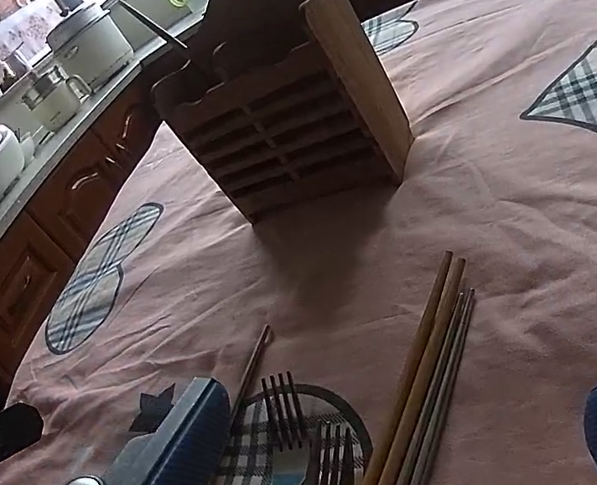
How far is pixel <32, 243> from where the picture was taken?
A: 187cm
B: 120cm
B: 120cm
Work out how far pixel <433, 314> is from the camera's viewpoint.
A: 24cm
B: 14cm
A: 24cm
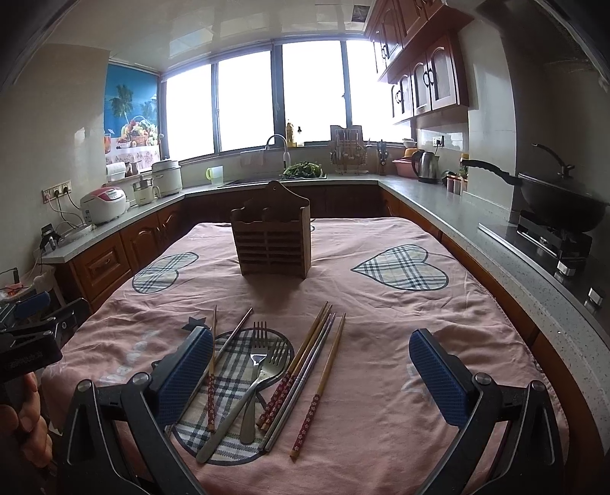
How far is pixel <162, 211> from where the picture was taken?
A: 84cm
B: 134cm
B: 134cm
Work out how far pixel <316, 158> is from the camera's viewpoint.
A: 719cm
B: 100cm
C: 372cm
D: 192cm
D: 192cm
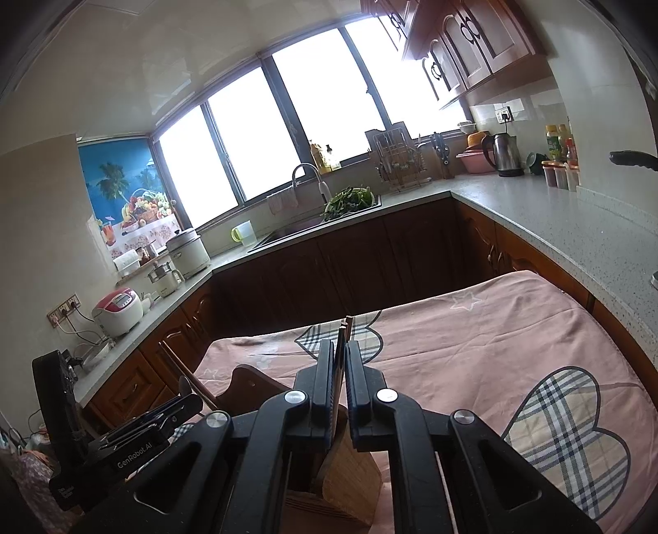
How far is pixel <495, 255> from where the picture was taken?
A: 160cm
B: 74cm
B: 74cm
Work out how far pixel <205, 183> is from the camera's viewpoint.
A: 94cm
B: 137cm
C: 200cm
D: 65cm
C: 200cm
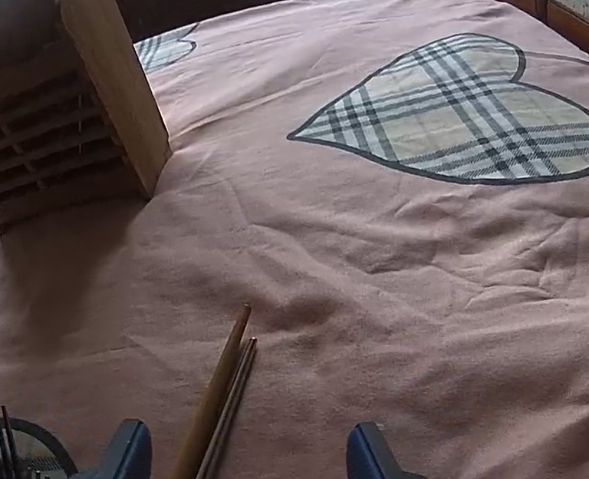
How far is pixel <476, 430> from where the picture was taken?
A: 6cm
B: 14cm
B: 14cm
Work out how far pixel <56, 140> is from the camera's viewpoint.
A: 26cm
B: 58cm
A: 26cm
